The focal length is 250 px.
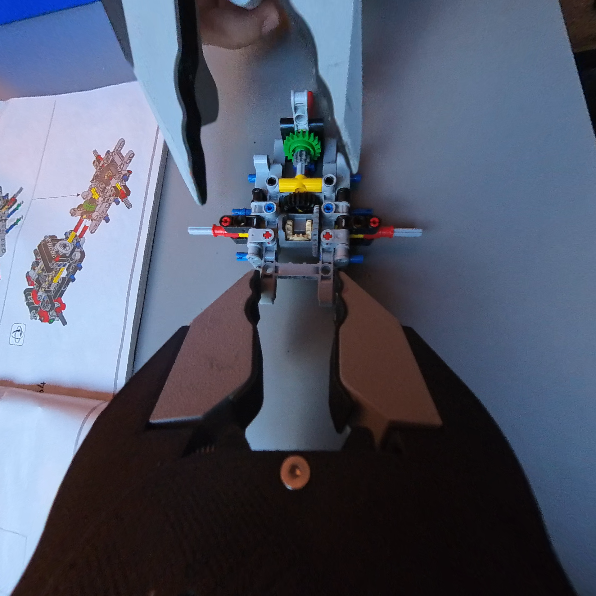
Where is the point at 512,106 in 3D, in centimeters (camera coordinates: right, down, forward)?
(12.9, -11.5, 15.0)

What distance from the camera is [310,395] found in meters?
0.146

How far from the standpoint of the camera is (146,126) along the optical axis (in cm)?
20.4

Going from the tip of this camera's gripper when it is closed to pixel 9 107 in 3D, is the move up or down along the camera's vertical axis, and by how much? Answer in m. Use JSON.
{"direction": "up", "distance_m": 0.169}

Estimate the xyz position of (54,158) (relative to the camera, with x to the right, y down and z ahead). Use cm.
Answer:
(-21.3, -12.2, 21.9)

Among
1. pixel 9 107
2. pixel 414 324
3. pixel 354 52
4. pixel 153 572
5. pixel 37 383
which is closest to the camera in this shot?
pixel 153 572

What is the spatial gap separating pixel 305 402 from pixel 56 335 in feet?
0.621

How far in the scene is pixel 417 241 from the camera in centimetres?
14.9

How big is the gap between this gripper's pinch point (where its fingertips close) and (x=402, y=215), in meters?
0.073

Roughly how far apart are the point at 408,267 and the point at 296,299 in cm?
7.0

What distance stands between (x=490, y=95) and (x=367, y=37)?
0.313ft

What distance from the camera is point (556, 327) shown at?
127 mm

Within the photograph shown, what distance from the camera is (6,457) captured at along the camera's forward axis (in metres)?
0.166

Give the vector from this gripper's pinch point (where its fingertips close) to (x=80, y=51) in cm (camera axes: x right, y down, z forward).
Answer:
(-21.1, -22.5, 9.1)

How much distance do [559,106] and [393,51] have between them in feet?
0.354

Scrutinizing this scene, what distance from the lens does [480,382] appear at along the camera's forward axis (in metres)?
0.130

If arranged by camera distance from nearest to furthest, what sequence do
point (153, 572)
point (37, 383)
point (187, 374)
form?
point (153, 572)
point (187, 374)
point (37, 383)

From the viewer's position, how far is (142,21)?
10.9 cm

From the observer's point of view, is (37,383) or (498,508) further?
(37,383)

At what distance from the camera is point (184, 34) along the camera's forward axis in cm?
11.2

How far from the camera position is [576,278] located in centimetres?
12.9

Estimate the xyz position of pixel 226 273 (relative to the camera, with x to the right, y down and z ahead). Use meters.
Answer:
(-0.049, -0.017, 0.171)

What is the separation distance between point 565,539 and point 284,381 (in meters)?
0.146

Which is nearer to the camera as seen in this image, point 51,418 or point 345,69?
point 345,69

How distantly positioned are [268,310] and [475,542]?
5.22 inches

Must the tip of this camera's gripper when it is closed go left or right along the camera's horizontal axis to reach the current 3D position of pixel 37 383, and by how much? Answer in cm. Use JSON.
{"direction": "left", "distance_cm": 18.9}

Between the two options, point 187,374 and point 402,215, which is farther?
point 402,215
